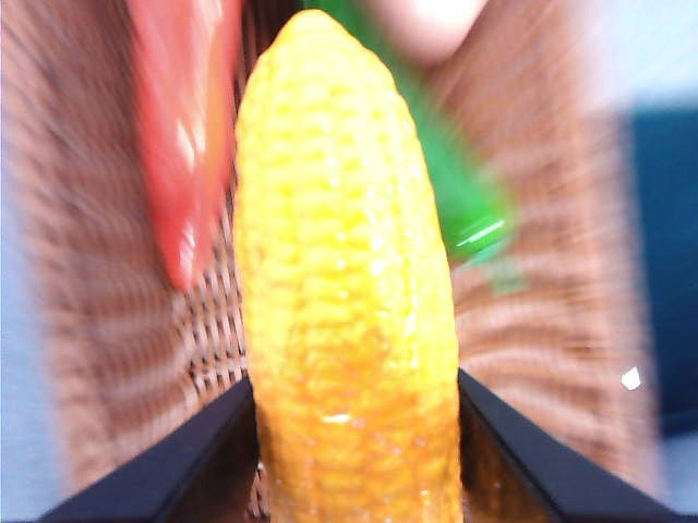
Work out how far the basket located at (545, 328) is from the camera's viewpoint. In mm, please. 207
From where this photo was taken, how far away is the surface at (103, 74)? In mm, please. 181
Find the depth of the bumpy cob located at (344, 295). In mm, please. 83
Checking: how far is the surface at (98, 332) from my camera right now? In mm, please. 167
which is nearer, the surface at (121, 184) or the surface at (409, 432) surface at (409, 432)
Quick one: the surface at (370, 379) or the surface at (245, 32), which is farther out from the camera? surface at (245, 32)
